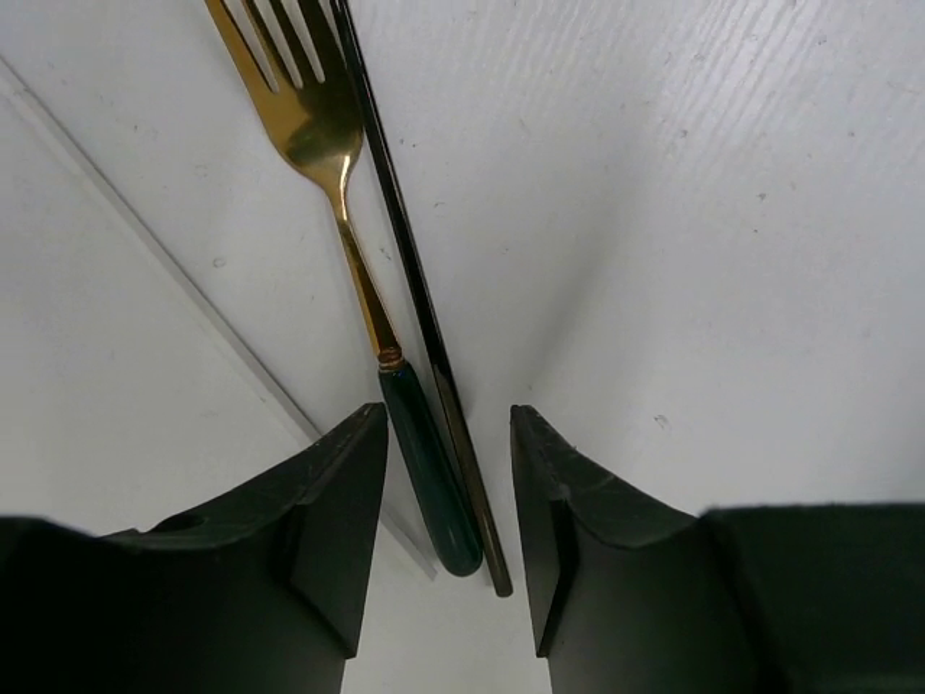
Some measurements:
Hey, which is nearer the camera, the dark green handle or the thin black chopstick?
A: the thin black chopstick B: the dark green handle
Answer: A
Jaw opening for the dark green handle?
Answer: 1.3 centimeters
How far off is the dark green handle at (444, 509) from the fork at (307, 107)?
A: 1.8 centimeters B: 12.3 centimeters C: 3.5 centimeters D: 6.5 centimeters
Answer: B
